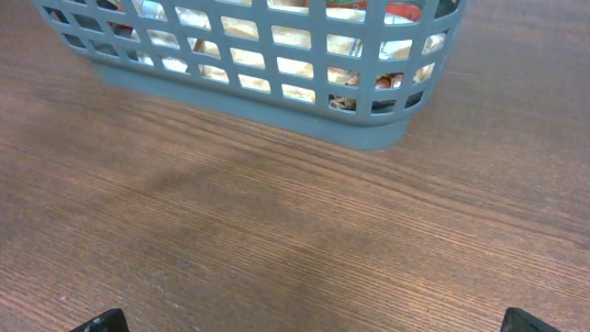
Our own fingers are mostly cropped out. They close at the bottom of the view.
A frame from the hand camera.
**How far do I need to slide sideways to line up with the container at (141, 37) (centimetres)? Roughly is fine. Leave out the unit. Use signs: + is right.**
-14

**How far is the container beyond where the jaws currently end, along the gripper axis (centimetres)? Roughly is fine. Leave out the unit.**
23

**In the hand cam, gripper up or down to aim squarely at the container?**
up

